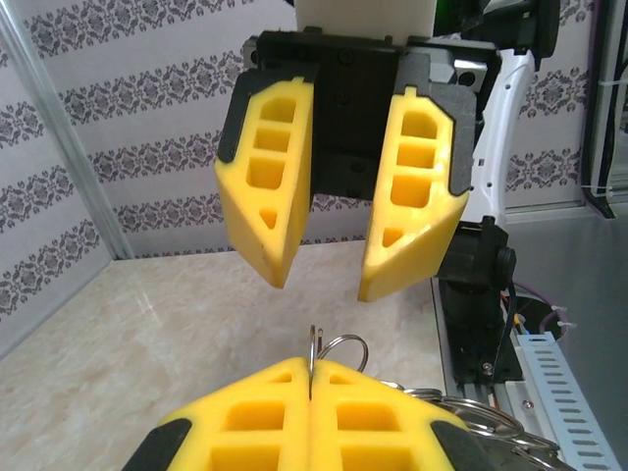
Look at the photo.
How far does point <372, 67> lie from the point of view of this shot?
[A] 36.3 centimetres
[B] 13.6 centimetres
[C] 22.2 centimetres
[D] 8.3 centimetres
B
How much distance separates the camera from point <588, 212>?
[A] 42.0 centimetres
[B] 66.2 centimetres
B
How far back from point <363, 175> is point <22, 161> along the optical axis?
[A] 96.9 centimetres
[B] 59.1 centimetres
B
please estimate depth for point <86, 441>
[A] 64.8 centimetres
[B] 32.5 centimetres
[C] 91.5 centimetres
[D] 45.9 centimetres
D
Depth to point <49, 367>, please.
[A] 59.9 centimetres
[B] 114.7 centimetres
A
In three-dimensional space, how far apart are point <22, 161> and point <372, 67>?
[A] 129.1 centimetres
[B] 193.2 centimetres
[C] 86.2 centimetres
[D] 289.2 centimetres
C
